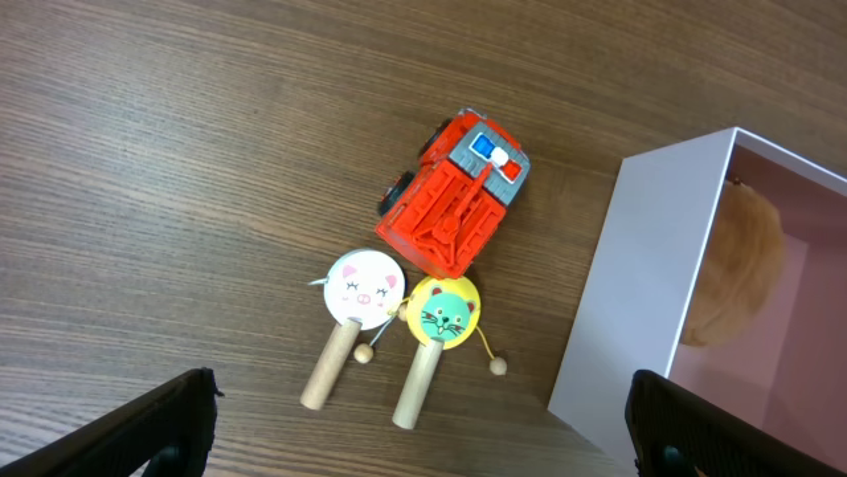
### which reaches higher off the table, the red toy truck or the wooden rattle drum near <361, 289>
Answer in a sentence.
Of the red toy truck and the wooden rattle drum near <361, 289>, the red toy truck is taller.

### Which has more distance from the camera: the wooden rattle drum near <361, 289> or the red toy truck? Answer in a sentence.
Between the red toy truck and the wooden rattle drum near <361, 289>, the object deeper in the scene is the wooden rattle drum.

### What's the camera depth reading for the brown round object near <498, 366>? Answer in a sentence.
The camera is separated from the brown round object near <498, 366> by 28.3 centimetres.

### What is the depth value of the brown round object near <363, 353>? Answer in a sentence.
The brown round object near <363, 353> appears at a camera distance of 26.6 centimetres.

